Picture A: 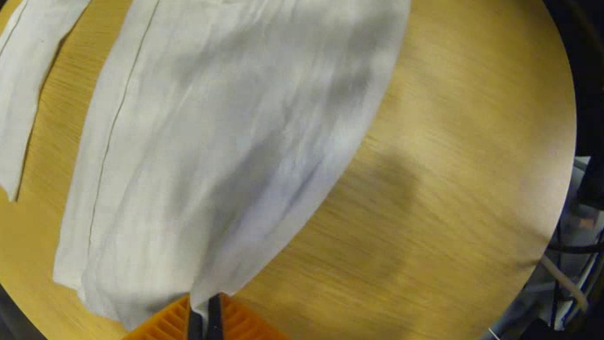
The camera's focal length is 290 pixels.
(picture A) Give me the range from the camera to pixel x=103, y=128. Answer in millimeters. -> 151 millimetres.
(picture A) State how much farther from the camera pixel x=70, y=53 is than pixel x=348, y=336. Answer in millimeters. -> 33 millimetres.
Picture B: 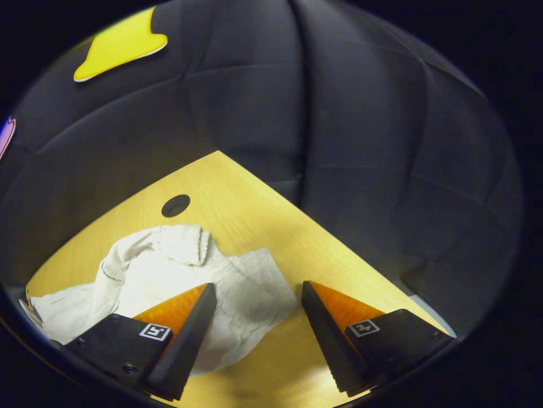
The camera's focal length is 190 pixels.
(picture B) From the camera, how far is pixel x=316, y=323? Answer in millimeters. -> 88 millimetres.
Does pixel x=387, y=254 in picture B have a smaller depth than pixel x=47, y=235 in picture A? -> Nope.
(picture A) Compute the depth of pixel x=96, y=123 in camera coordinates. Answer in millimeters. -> 152 millimetres.
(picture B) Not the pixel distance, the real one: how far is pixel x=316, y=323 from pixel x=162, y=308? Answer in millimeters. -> 98 millimetres.
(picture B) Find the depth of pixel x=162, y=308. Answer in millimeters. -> 79 millimetres.
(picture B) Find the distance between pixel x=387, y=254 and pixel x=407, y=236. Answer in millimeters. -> 99 millimetres.
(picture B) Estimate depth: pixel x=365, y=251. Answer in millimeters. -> 497 millimetres.
